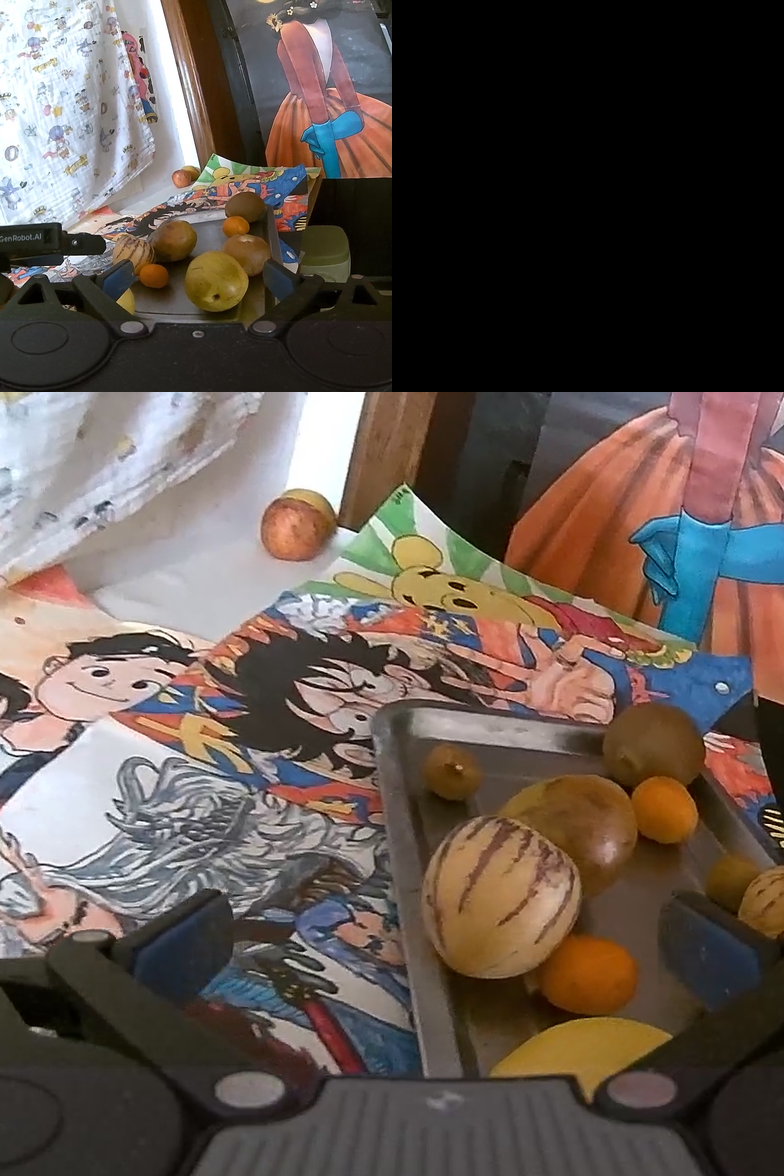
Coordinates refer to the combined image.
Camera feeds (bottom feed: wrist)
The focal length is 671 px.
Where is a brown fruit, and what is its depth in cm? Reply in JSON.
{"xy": [581, 825], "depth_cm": 24.7}
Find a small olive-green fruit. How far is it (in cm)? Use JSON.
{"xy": [450, 771], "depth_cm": 31.2}
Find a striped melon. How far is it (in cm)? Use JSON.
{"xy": [499, 894], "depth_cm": 19.5}
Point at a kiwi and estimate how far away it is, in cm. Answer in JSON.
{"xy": [652, 744], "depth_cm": 34.9}
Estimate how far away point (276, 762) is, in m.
0.308
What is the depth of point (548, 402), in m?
0.801
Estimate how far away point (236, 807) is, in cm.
26.8
